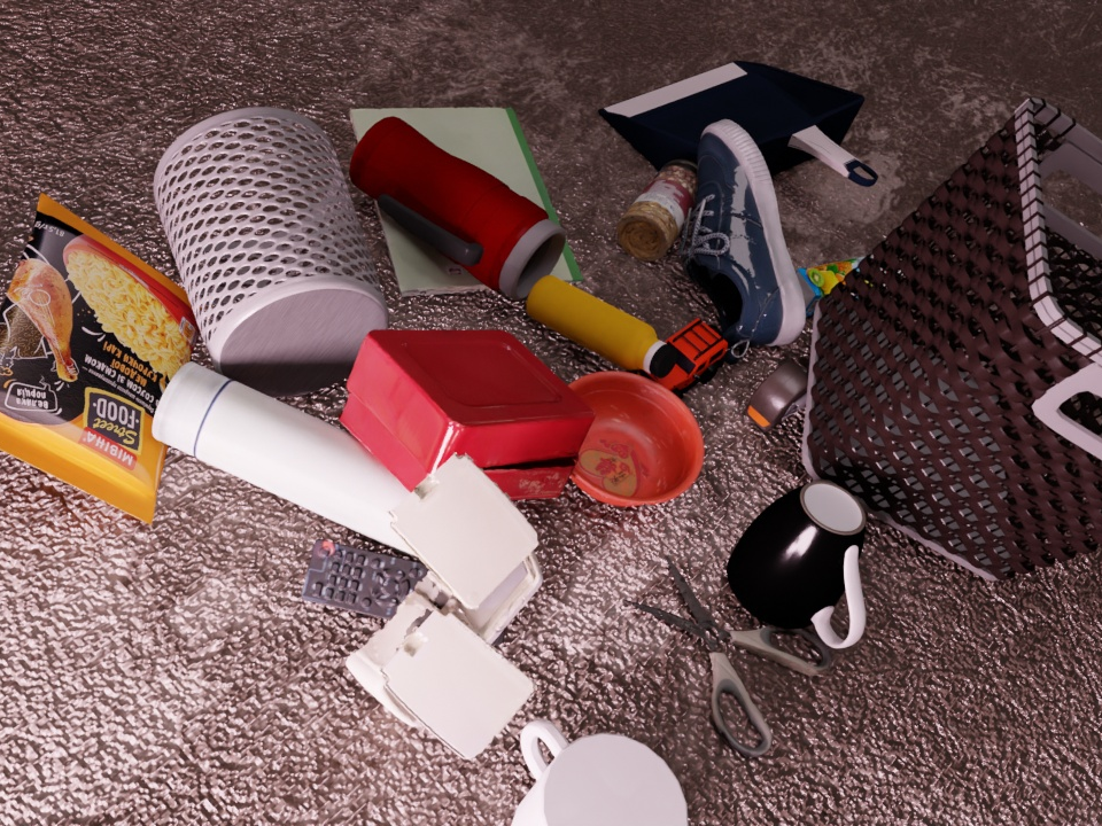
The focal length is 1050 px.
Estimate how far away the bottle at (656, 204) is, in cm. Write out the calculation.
Edge pixels: (696, 165), (628, 253)
Real size across the line of sight ≈ 11.0 cm
Size in pixels = sqrt((696 - 628)^2 + (253 - 165)^2) = 111 px
Depth = focal length * real size / size in pixels = 1050 * 11.0 / 111 = 104.1 cm
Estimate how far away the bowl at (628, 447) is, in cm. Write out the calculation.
Edge pixels: (634, 373), (634, 506)
Real size across the line of sight ≈ 11.0 cm
Size in pixels = 506 - 373 = 133 px
Depth = focal length * real size / size in pixels = 1050 * 11.0 / 133 = 86.8 cm
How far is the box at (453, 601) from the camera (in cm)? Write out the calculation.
Edge pixels: (482, 470), (407, 725)
Real size across the line of sight ≈ 16.4 cm
Size in pixels = sqrt((482 - 407)^2 + (725 - 470)^2) = 266 px
Depth = focal length * real size / size in pixels = 1050 * 16.4 / 266 = 64.7 cm
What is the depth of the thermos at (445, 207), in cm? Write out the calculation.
Edge pixels: (358, 141), (553, 271)
Real size across the line of sight ≈ 21.2 cm
Size in pixels = sqrt((553 - 358)^2 + (271 - 141)^2) = 234 px
Depth = focal length * real size / size in pixels = 1050 * 21.2 / 234 = 95.1 cm
